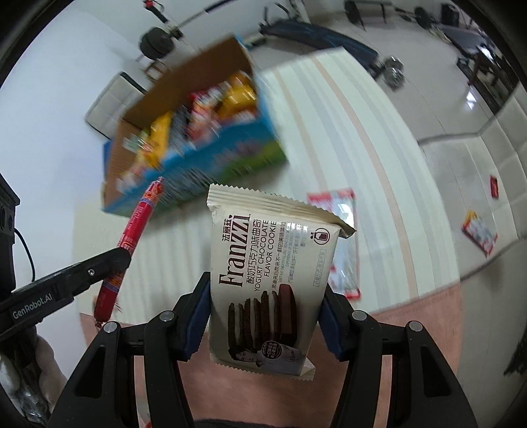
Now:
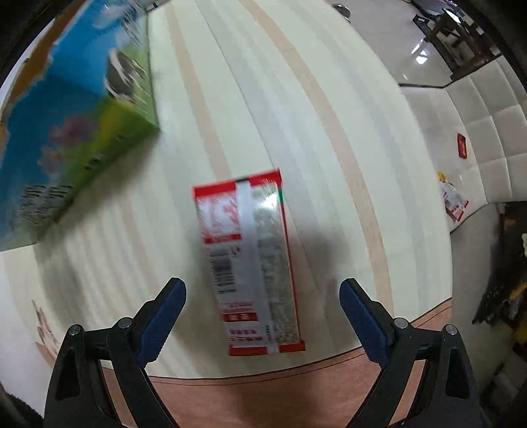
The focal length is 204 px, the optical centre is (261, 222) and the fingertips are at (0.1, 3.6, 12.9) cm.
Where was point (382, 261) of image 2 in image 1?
[406, 243]
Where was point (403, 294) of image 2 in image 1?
[421, 268]
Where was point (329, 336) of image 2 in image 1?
[375, 294]
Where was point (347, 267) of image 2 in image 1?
[386, 244]
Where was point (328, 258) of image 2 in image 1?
[375, 239]
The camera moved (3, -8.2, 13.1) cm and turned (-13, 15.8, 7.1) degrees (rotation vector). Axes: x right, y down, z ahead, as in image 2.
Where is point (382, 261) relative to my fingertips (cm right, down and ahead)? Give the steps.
Same point in image 1: (406, 243)
Lens distortion: significant, but it mostly cancels in the depth
Without the rotation = (406, 243) rotated by (13, -15.8, -7.1) degrees = (333, 184)
Parallax in y = 184 − 261 = -77 px
Pixels from centre = 184 − 222 = -38 px
Depth = (focal length × move down − pixels from centre × move ahead) ÷ parallax = (204 × (-8.2) − (-38) × 13.1) ÷ (-77) = (-1672.8 − (-497.8)) ÷ (-77) = -1175 ÷ (-77) = 15.3 cm
Right of the camera ≈ 10.6 cm
Down from the camera ≈ 3.4 cm
From the fingertips = (right, down, depth) − fingertips = (10.6, 3.4, 15.3) − (0.1, 3.6, 12.9) = (10.5, -0.2, 2.4) cm
Between the fingers? no
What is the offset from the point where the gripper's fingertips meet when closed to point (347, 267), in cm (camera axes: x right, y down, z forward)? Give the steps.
Same point in image 1: (386, 244)
Lens distortion: significant, but it mostly cancels in the depth
Without the rotation = (386, 244) rotated by (13, -15.8, -7.1) degrees = (318, 187)
Parallax in y = 187 − 267 = -80 px
Pixels from centre = 187 − 222 = -35 px
Depth = (focal length × move down − pixels from centre × move ahead) ÷ parallax = (204 × (-8.2) − (-35) × 13.1) ÷ (-80) = (-1672.8 − (-458.5)) ÷ (-80) = -1214.3 ÷ (-80) = 15.2 cm
Right of the camera ≈ 6.9 cm
Down from the camera ≈ 3.6 cm
From the fingertips = (right, down, depth) − fingertips = (6.9, 3.6, 15.2) − (0.1, 3.6, 12.9) = (6.8, 0.0, 2.3) cm
Between the fingers? no
